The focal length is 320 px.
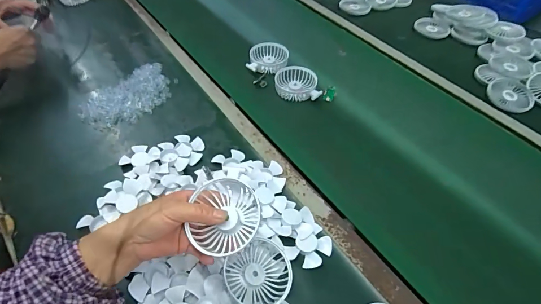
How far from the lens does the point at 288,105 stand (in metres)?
0.700

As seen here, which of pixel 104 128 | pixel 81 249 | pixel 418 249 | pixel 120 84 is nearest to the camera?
pixel 81 249

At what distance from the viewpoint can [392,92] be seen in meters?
0.817

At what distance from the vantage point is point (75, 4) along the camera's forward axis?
3.118ft

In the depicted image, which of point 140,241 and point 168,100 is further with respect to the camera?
point 168,100

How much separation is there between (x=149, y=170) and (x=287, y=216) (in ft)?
0.804

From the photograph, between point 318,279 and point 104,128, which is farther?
point 104,128

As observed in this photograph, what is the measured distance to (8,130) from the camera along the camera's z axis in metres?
0.663

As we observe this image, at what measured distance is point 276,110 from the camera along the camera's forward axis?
0.688 meters

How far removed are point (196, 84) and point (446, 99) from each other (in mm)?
552

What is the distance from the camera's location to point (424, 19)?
3.143 feet

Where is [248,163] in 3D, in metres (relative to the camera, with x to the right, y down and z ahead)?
(-0.039, 0.021, 0.562)

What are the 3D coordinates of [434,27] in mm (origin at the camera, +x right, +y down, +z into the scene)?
(449, -342, 918)

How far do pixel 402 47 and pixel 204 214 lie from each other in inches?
29.89

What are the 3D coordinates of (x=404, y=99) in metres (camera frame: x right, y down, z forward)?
(0.315, -0.123, 0.781)

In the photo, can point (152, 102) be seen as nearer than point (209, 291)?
No

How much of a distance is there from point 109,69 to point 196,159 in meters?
0.378

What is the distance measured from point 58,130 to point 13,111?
0.287 feet

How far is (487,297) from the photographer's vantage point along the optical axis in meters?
0.442

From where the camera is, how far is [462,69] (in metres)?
0.807

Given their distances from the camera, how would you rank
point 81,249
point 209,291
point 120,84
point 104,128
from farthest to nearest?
point 120,84
point 104,128
point 209,291
point 81,249

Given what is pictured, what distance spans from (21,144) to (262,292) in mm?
625

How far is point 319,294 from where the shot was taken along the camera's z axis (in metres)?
0.436
